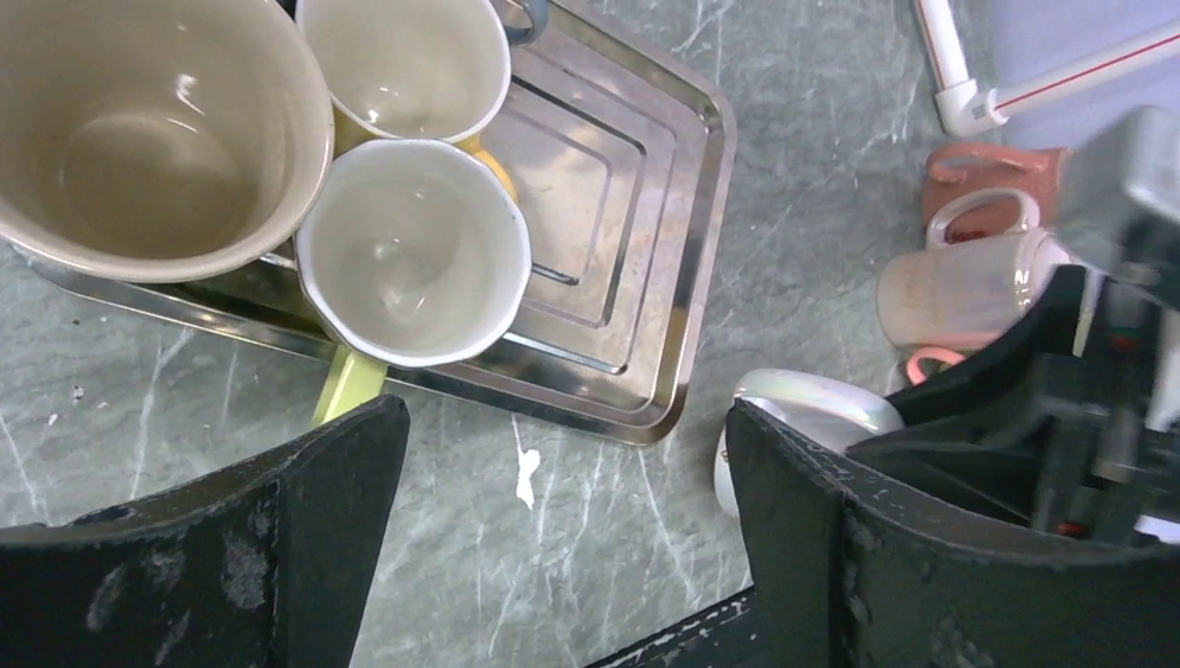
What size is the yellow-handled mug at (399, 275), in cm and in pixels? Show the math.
True size ≈ 8.1 cm
Edge pixels: (302, 287), (530, 260)
Size in pixels = √((530 − 302)² + (287 − 260)²) = 230 px
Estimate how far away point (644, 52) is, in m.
0.400
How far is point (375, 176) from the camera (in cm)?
21.1
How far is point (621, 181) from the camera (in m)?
0.392
